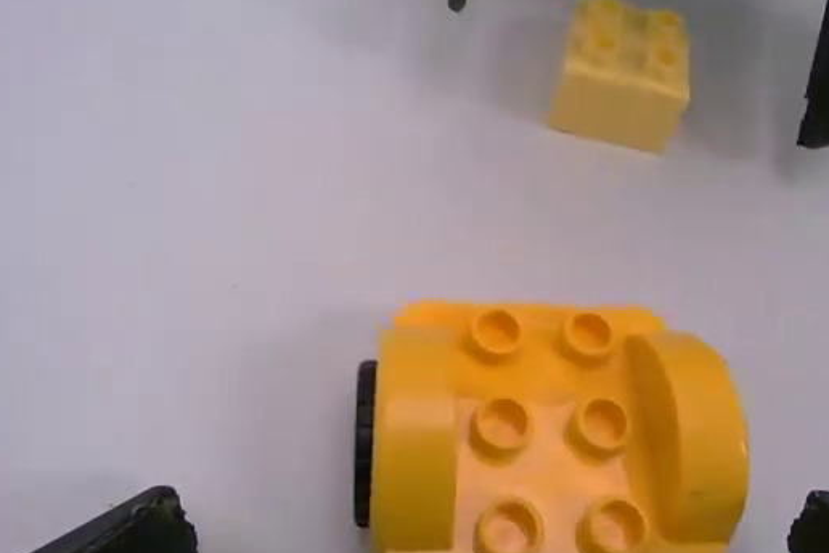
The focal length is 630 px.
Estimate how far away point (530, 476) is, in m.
0.096
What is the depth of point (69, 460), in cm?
10.7
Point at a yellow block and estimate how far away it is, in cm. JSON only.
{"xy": [624, 86], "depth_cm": 15.5}
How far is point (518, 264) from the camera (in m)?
0.144
